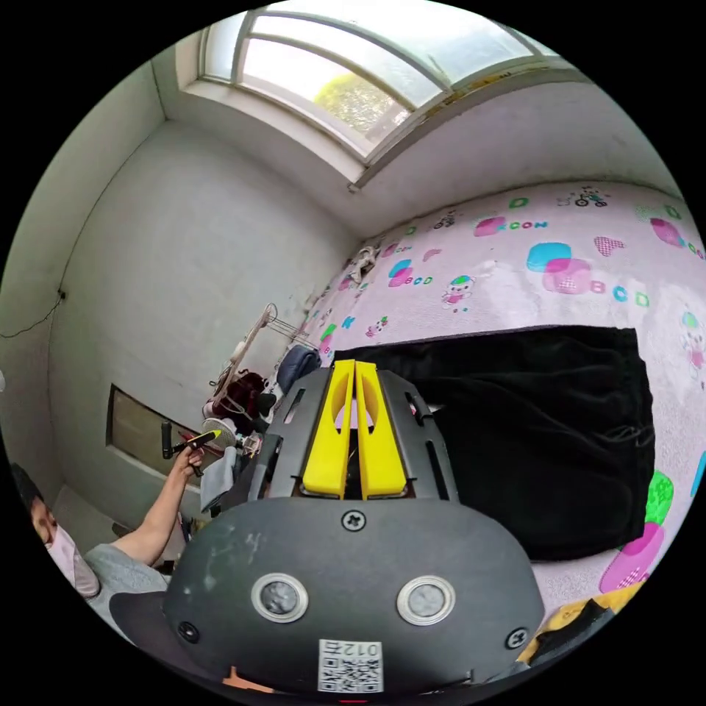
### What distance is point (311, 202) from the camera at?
2.13m

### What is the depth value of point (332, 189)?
1.87m

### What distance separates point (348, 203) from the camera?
1.97m

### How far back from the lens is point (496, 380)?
0.47m

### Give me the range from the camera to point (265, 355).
2.32m

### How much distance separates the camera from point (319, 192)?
2.01m

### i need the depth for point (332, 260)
2.41m

